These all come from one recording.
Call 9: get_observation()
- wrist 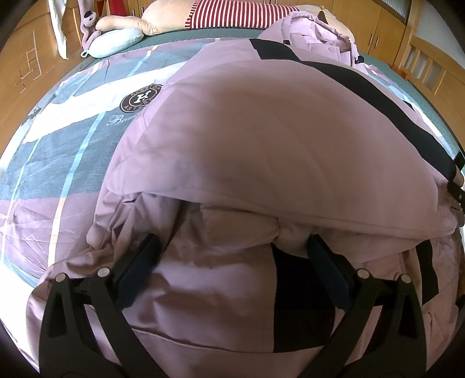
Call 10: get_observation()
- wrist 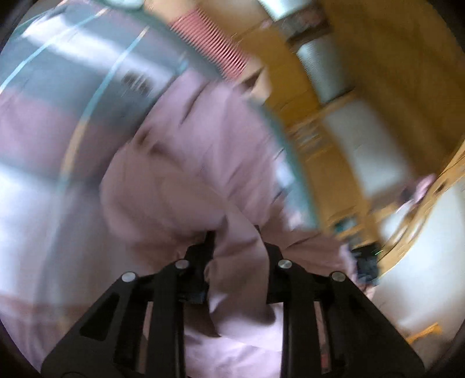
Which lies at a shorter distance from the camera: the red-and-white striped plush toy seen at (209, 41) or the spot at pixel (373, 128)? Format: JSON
{"result": "red-and-white striped plush toy seen at (209, 41)"}

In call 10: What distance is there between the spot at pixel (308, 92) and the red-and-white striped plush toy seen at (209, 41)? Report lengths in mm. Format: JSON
{"result_mm": 1150}

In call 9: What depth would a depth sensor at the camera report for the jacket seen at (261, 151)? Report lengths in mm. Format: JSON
{"result_mm": 82}

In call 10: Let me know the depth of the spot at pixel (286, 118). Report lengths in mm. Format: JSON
{"result_mm": 1819}

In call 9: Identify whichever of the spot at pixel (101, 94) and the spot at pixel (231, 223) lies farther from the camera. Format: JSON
{"result": "spot at pixel (101, 94)"}

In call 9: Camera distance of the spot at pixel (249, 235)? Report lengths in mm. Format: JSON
{"result_mm": 87}

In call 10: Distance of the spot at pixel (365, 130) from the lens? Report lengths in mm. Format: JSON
{"result_mm": 1253}

